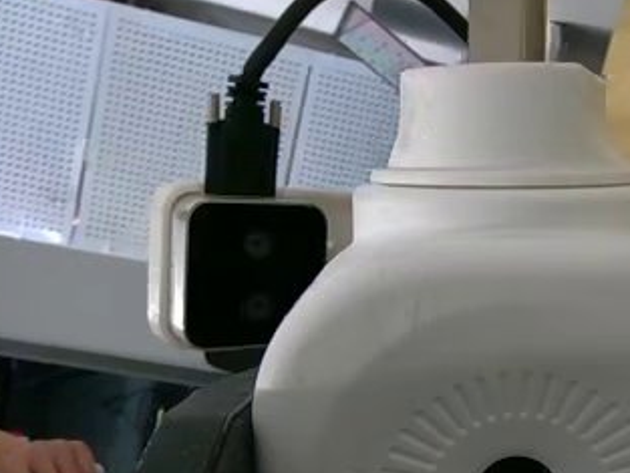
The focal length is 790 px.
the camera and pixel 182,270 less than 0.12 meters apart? nope
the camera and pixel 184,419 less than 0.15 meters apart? yep
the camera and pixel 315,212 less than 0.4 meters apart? yep
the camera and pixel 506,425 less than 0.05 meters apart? nope
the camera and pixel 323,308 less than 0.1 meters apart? yep
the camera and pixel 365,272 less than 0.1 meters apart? yep
